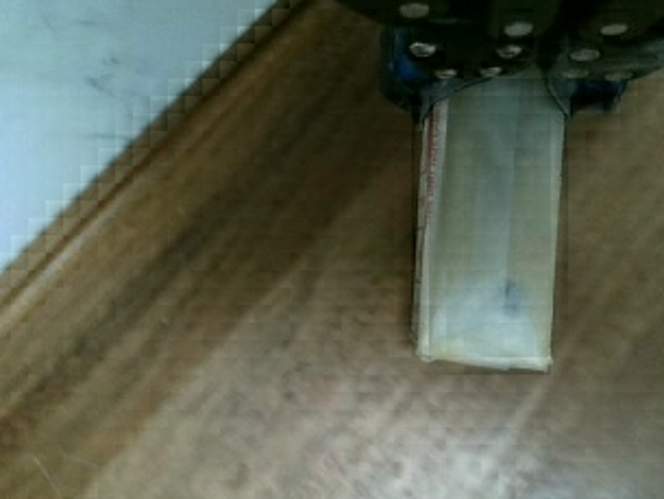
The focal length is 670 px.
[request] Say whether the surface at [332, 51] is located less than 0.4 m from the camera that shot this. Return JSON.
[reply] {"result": true}
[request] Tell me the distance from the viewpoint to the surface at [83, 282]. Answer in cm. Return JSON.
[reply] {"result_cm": 21}
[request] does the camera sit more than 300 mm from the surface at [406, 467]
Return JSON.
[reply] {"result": false}
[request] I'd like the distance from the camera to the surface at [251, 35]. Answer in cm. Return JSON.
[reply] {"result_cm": 22}
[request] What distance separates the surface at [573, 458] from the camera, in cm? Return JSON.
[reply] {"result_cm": 18}
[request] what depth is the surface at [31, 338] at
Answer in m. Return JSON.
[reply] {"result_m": 0.21}
